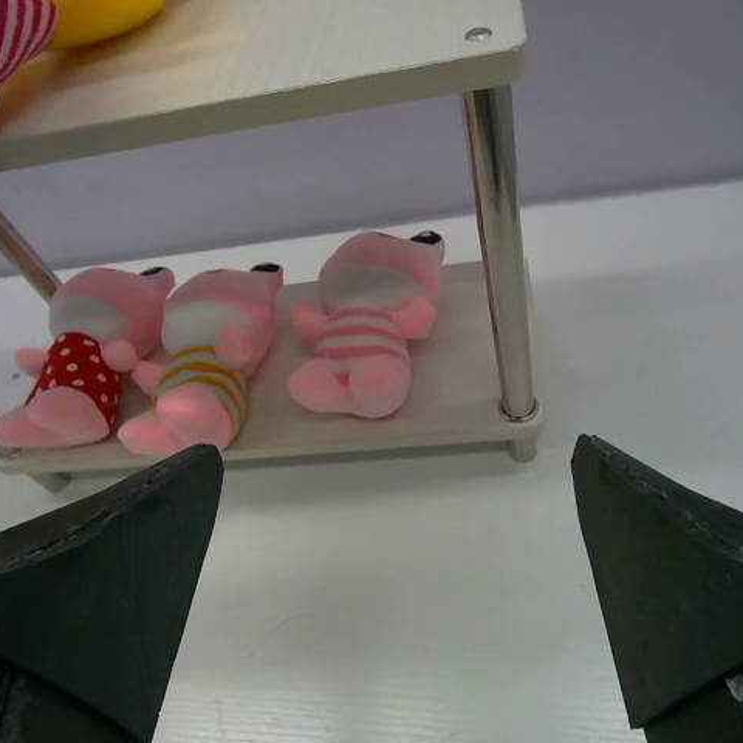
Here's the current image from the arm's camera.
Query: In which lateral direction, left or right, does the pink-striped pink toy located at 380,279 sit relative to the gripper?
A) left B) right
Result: A
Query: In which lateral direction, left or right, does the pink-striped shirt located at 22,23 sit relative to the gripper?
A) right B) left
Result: B
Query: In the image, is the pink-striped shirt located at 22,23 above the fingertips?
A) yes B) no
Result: A
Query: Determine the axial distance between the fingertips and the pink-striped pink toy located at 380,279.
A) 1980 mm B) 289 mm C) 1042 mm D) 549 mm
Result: B
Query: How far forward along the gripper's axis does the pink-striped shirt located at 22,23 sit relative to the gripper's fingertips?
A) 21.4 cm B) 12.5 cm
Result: A
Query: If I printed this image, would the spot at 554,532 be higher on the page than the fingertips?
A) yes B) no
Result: B
